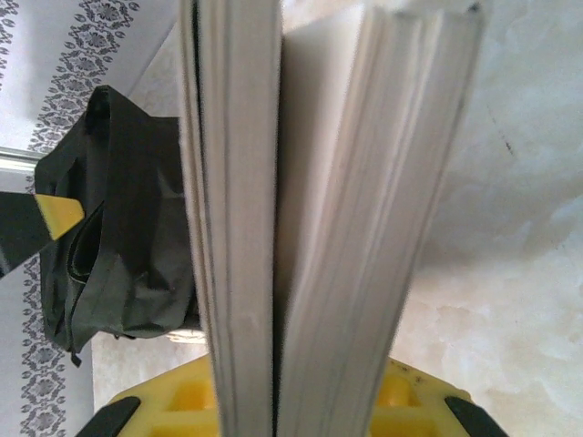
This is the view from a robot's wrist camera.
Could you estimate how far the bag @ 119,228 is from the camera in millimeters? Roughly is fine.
328 millimetres.

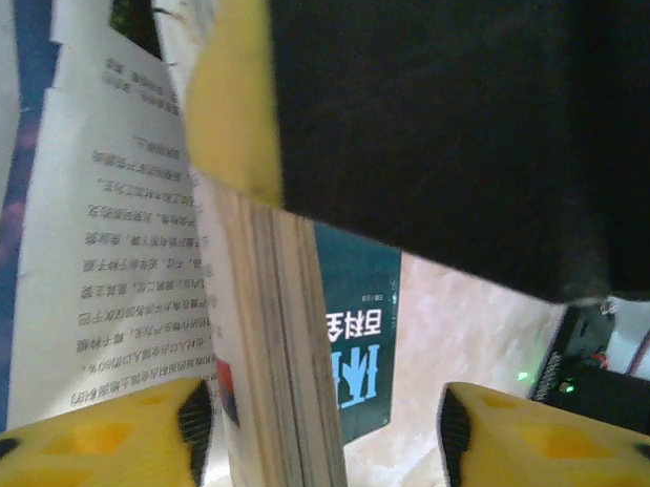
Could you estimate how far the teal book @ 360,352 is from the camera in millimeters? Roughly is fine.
185 millimetres.

